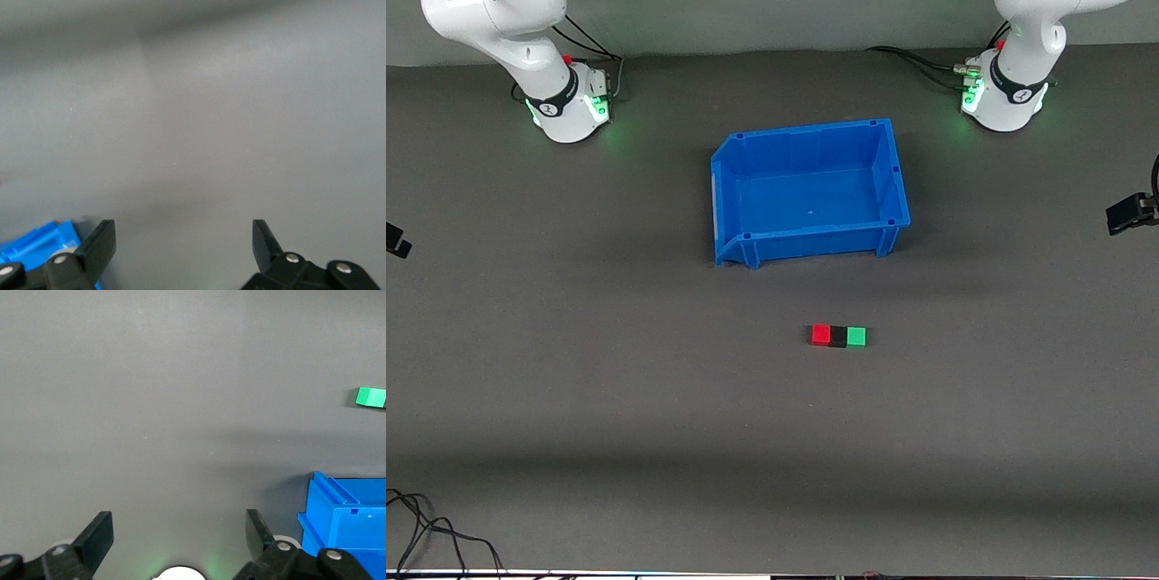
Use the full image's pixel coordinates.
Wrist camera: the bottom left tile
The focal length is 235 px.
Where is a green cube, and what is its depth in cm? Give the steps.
Position in the image: (370, 397)
Edge pixels: (369, 407), (371, 387)
Size in pixels = √((371 - 369)² + (407 - 387)²) = 20 px
Physical size ≈ 3.8 cm
Depth = focal length × physical size / size in pixels = 235 × 3.8 / 20 = 44.6 cm
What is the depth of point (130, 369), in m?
0.508
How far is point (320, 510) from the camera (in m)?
0.489
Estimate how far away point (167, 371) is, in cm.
50.4
